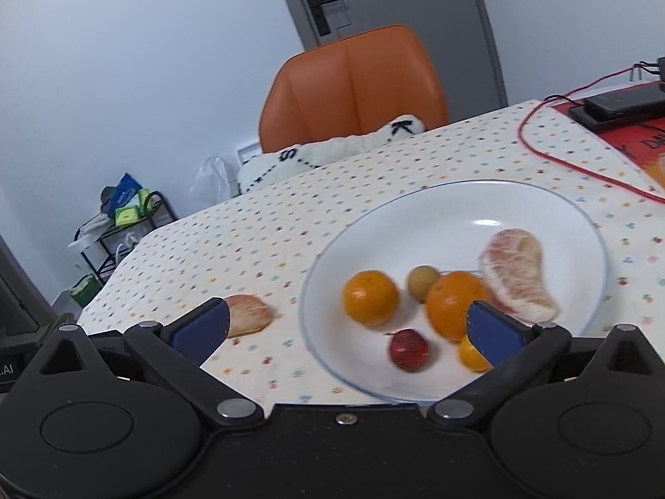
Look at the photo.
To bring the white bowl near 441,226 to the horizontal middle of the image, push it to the left.
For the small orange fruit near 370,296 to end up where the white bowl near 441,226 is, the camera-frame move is 6.4 centimeters right, 4.3 centimeters up and 6.7 centimeters forward.
